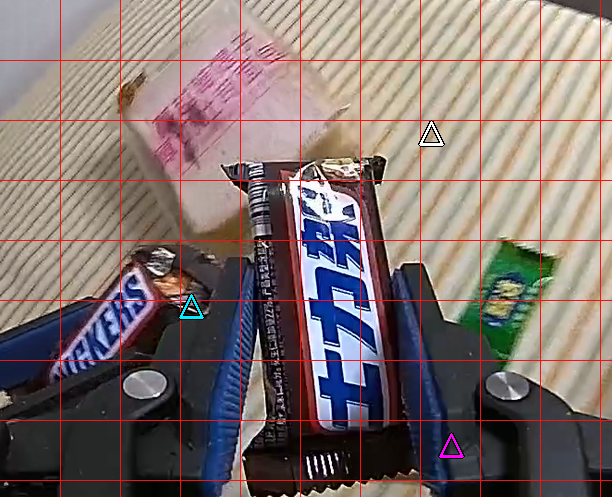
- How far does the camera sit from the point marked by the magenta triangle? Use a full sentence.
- The distance from the camera to the point marked by the magenta triangle is 8 cm.
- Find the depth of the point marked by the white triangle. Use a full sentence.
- The depth of the point marked by the white triangle is 24 cm.
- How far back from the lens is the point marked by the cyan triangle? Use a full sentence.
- Measured from the camera, the point marked by the cyan triangle is 17 cm away.
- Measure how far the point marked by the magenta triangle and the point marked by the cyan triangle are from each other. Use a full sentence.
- The estimated distance from the point marked by the cyan triangle to the point marked by the magenta triangle is 11 cm.
